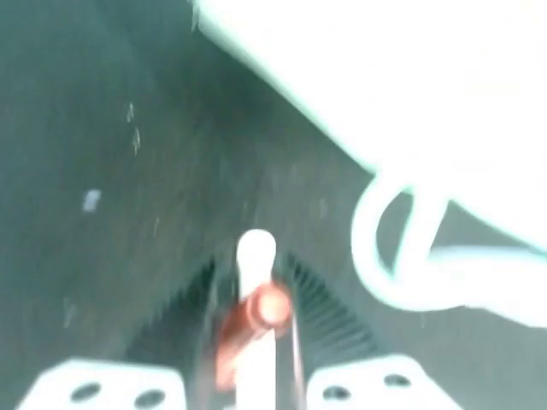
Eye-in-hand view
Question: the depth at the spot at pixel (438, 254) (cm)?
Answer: I'd estimate 22.4 cm.

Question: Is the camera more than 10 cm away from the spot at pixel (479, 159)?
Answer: Yes.

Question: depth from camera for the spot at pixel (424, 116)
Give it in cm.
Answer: 21.8 cm.

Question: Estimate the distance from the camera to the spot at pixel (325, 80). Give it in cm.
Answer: About 20.5 cm from the camera.

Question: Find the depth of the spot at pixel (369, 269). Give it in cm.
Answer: Somewhere near 21.7 cm.

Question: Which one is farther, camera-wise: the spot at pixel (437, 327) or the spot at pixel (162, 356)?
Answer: The spot at pixel (437, 327), it's more distant.

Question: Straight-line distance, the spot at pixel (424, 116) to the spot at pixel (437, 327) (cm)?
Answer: That's roughly 12.3 cm.

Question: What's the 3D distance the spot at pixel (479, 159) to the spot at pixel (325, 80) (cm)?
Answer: 10.2 cm

